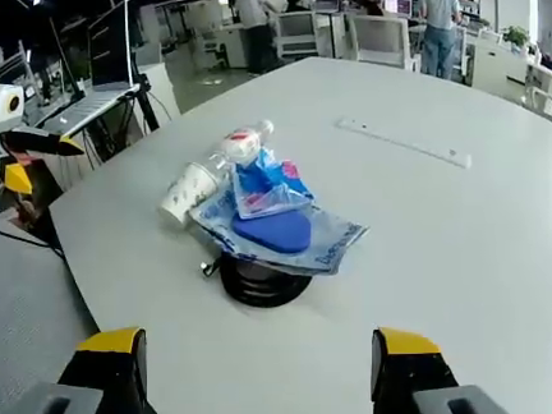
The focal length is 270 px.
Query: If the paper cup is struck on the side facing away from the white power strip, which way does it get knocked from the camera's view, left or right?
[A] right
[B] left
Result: [A] right
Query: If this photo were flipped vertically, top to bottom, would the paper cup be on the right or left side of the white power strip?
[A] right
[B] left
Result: [B] left
